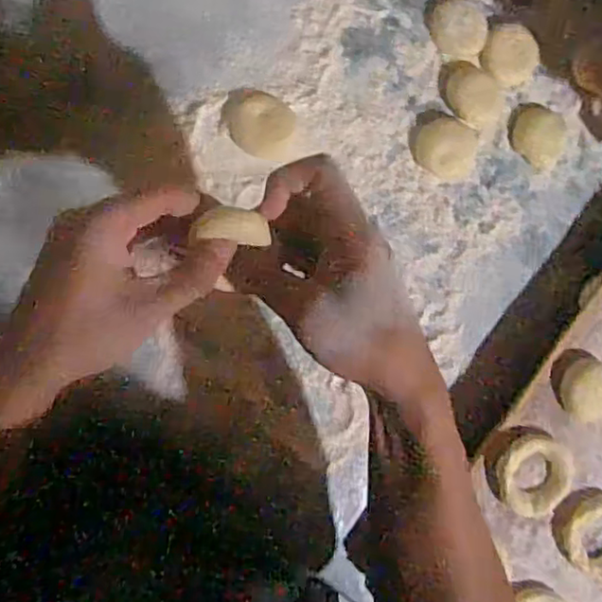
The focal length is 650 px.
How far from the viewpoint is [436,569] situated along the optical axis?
37.4 centimetres

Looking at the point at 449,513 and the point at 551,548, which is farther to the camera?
the point at 551,548

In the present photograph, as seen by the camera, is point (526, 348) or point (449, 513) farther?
point (526, 348)

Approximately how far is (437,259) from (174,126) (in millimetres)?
241

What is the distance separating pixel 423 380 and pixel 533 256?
0.873 ft

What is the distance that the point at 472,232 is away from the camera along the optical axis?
0.55 meters

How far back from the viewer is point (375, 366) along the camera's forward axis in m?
0.35

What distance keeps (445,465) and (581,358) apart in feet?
0.79

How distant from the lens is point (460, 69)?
0.52 meters

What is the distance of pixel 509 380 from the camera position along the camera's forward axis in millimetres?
551

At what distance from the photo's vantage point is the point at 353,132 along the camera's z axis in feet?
1.65

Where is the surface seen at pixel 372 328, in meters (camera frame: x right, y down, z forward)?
(0.037, 0.013, 0.342)

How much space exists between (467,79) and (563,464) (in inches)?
12.64

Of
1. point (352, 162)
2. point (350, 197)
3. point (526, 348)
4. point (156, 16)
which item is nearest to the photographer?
point (350, 197)

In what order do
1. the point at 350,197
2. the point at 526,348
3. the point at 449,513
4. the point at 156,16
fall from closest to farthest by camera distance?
the point at 350,197
the point at 449,513
the point at 156,16
the point at 526,348

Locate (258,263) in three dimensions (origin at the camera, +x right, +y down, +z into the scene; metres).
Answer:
(-0.023, -0.022, 0.354)

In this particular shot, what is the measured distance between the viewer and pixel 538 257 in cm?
56.6

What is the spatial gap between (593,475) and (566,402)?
0.06 metres

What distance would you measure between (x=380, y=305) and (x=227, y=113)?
223mm

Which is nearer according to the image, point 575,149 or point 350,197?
point 350,197

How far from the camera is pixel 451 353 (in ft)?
1.80

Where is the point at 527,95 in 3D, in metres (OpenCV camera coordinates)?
(0.201, -0.183, 0.555)

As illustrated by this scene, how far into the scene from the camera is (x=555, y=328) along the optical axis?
556 mm
